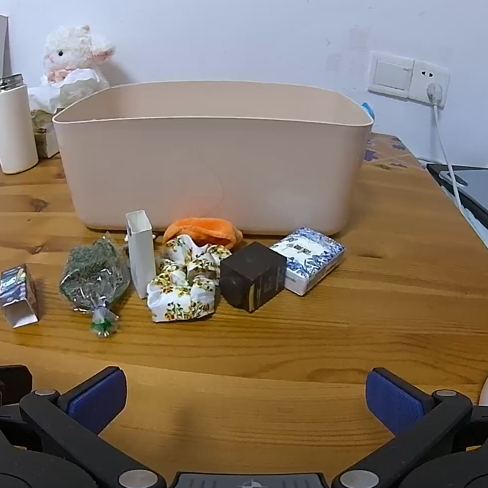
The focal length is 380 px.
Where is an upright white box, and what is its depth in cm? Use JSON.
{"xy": [140, 252], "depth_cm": 25.7}
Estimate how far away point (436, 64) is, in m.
0.595
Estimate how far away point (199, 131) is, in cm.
27.6
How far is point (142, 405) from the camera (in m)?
0.209
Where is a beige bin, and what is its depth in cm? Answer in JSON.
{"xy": [214, 157], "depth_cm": 29.2}
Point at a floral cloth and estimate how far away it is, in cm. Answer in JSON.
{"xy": [183, 287], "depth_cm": 26.7}
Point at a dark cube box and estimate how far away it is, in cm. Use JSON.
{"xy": [252, 275], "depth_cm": 25.8}
